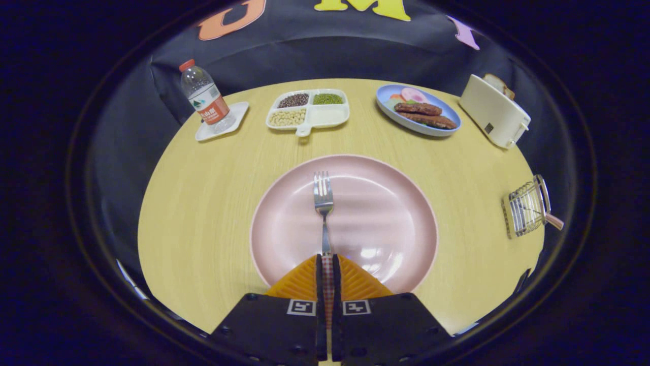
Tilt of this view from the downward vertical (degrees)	28
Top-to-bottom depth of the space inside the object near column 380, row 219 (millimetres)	22
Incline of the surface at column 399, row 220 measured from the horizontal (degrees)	4
